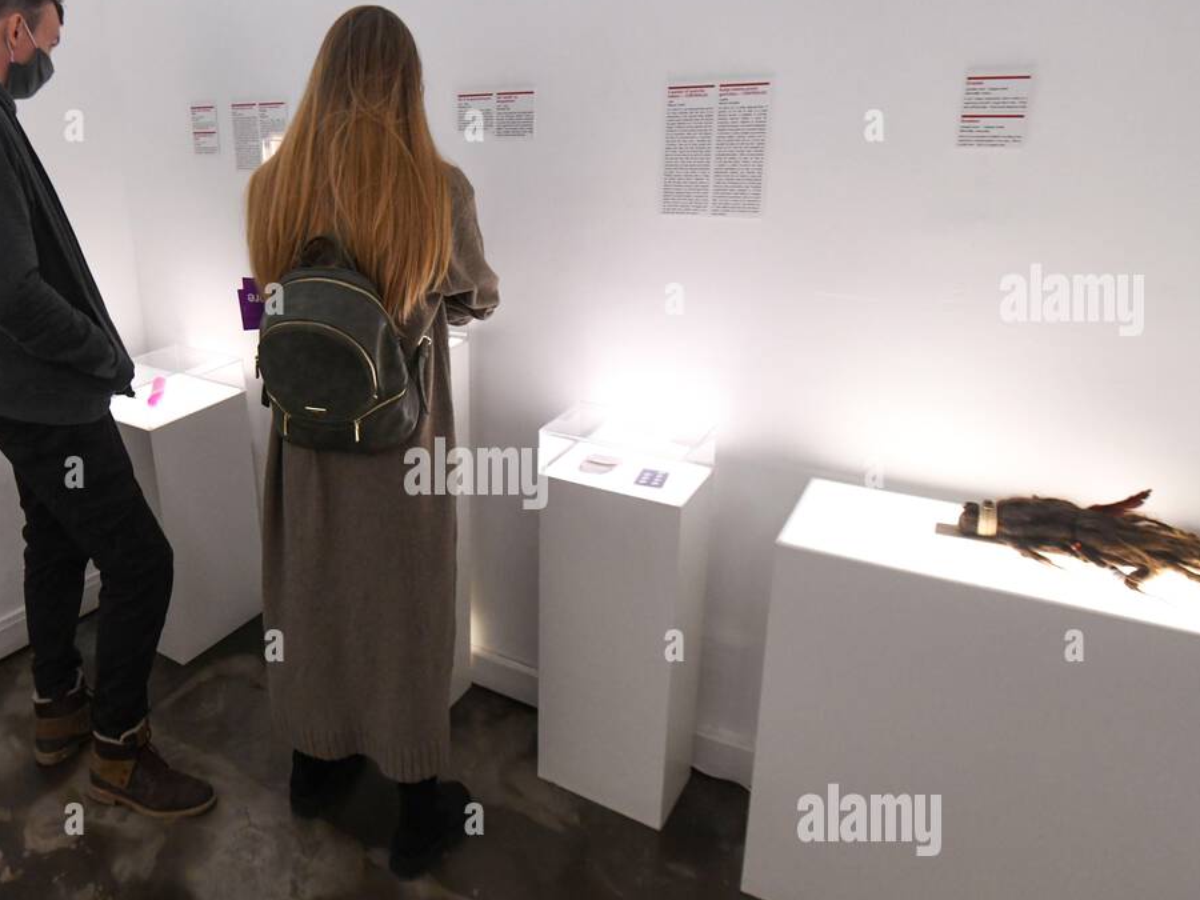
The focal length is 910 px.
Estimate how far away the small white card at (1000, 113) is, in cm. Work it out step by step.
Endpoints: (995, 69), (995, 148)
Physical size ≈ 14.5 cm
Size in pixels = 148 - 69 = 79 px
Distance from the camera = focal length * physical size / size in pixels = 910 * 14.5 / 79 = 167.0 cm
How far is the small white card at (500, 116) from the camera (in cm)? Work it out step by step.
Endpoints: (456, 118), (535, 113)
Physical size ≈ 19.4 cm
Size in pixels = sqrt((535 - 456)^2 + (118 - 113)^2) = 79 px
Distance from the camera = focal length * physical size / size in pixels = 910 * 19.4 / 79 = 223.5 cm
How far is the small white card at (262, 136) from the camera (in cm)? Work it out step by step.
Endpoints: (249, 102), (249, 171)
Physical size ≈ 21.1 cm
Size in pixels = 171 - 102 = 69 px
Distance from the camera = focal length * physical size / size in pixels = 910 * 21.1 / 69 = 278.3 cm
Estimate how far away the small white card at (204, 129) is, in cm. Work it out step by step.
Endpoints: (203, 104), (205, 155)
Physical size ≈ 16.3 cm
Size in pixels = sqrt((205 - 203)^2 + (155 - 104)^2) = 51 px
Distance from the camera = focal length * physical size / size in pixels = 910 * 16.3 / 51 = 290.8 cm
